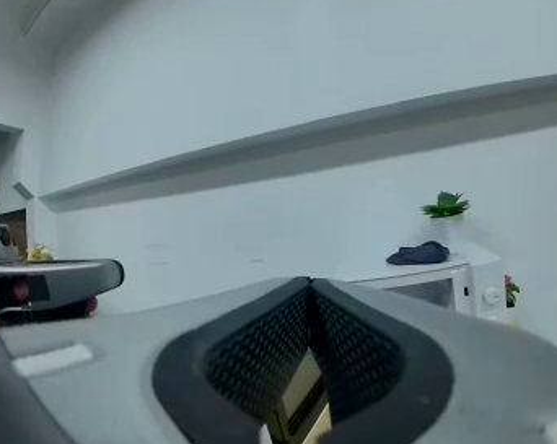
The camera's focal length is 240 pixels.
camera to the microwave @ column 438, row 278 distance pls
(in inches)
21.1

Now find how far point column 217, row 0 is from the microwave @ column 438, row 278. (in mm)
1559

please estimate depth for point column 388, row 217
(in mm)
854

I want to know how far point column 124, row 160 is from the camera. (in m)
1.286

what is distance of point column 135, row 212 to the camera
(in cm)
148.9

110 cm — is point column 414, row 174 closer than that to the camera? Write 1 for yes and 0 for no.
1

